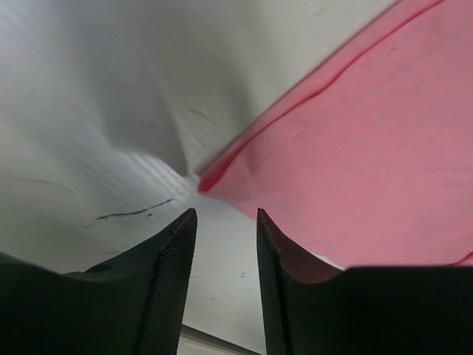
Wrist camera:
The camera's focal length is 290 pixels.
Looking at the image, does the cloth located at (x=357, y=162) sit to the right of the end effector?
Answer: yes
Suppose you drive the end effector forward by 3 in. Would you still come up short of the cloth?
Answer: no
